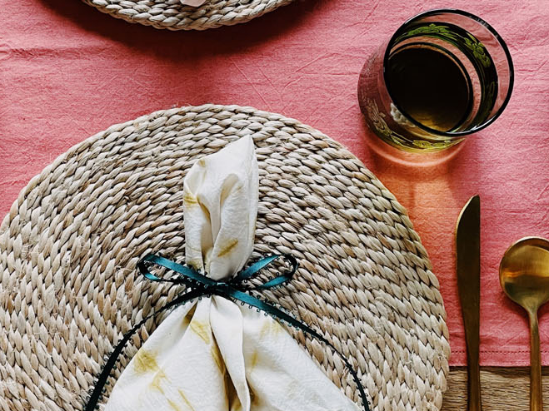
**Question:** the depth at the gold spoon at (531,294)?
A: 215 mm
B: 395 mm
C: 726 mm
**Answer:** C

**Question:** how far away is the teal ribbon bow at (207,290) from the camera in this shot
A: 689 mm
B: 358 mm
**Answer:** A

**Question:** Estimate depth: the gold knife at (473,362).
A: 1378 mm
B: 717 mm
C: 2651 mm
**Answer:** B

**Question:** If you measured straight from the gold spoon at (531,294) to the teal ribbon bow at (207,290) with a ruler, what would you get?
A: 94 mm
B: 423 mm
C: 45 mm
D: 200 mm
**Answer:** D

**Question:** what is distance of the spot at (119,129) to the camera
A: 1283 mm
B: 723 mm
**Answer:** B

